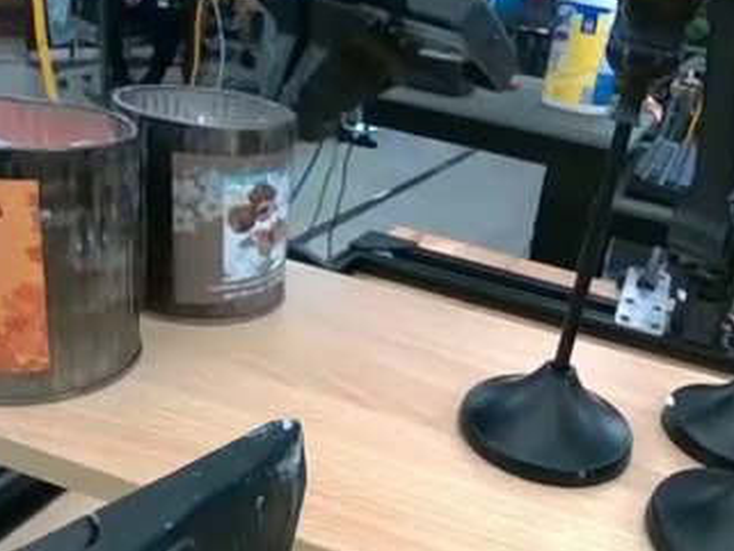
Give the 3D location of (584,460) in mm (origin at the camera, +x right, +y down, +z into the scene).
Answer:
(77, 66, 251)

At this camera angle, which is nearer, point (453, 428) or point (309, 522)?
point (309, 522)

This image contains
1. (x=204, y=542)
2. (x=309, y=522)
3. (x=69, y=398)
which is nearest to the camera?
(x=204, y=542)

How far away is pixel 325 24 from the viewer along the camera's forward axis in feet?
1.171

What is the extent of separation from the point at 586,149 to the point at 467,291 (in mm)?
391

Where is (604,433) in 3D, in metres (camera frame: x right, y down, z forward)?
(0.089, 0.059, 0.263)

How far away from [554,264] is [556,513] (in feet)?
2.969

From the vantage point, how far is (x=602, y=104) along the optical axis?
119.9 centimetres

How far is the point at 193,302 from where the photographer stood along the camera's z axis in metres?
0.338

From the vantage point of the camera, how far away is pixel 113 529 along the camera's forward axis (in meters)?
0.075

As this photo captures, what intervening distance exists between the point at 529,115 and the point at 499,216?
7.784ft

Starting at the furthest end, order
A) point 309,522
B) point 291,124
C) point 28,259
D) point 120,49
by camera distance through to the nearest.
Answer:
point 120,49
point 291,124
point 28,259
point 309,522

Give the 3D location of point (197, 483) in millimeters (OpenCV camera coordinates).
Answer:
(-18, 23, 86)

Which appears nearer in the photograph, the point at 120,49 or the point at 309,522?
the point at 309,522

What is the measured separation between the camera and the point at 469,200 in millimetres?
3706

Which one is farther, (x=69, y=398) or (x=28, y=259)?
(x=69, y=398)

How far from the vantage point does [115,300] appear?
0.918 ft

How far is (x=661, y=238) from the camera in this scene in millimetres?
1010

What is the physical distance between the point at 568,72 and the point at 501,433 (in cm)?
103.0

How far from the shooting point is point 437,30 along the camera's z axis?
1.066 feet

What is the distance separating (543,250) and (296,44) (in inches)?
32.04

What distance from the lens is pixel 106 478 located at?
238 millimetres

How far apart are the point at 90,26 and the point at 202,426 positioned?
530.1 centimetres
